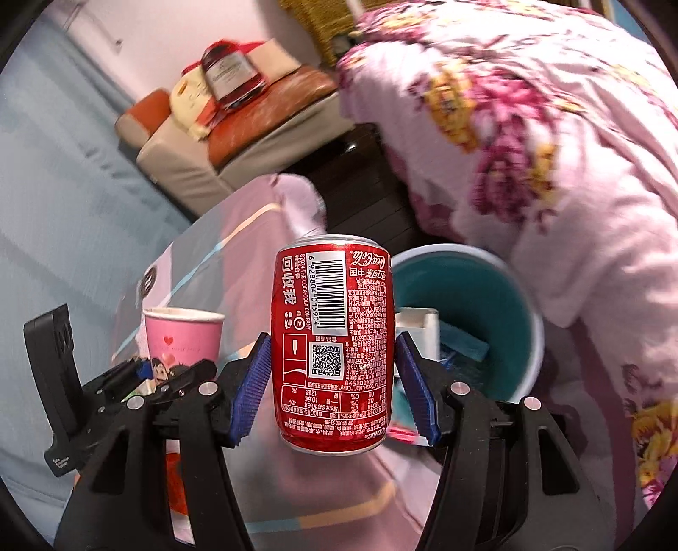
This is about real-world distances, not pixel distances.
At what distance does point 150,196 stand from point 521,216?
4.092ft

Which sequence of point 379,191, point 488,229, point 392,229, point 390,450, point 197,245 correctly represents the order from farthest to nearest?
point 379,191, point 392,229, point 197,245, point 488,229, point 390,450

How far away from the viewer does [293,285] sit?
4.25 inches

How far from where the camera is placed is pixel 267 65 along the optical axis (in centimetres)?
102.0

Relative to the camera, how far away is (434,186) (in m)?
0.449

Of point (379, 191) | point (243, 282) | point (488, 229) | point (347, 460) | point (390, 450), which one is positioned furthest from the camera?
point (379, 191)

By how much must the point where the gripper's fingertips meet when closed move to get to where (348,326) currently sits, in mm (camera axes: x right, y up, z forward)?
(4, 16, -30)

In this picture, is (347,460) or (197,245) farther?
(197,245)

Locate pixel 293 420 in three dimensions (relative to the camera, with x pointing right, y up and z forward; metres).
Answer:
(-0.017, -0.061, 0.096)

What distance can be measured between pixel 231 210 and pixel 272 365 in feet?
1.367

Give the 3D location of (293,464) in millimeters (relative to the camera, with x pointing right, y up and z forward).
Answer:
(-41, -188, 204)

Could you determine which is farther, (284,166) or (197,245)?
(284,166)

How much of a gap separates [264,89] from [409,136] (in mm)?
1061

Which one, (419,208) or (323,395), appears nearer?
(323,395)

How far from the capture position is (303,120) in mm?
965

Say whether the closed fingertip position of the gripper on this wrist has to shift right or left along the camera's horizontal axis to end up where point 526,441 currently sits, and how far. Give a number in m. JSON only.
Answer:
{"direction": "right", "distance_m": 0.051}

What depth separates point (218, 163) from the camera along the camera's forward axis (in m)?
1.006

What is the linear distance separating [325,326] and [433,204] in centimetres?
48.1

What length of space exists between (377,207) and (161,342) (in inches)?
37.55

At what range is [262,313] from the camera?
0.308 m

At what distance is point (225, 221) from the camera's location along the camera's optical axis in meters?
0.446

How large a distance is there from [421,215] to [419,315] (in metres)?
0.285

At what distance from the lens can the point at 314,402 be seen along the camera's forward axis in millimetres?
95

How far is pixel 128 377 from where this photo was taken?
0.168 meters

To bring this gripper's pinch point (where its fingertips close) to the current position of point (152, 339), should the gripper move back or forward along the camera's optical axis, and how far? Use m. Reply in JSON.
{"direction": "forward", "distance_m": 0.039}

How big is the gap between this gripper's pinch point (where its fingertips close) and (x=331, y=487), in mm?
168

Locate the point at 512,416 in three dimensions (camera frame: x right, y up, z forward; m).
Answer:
(0.058, -0.047, 0.061)
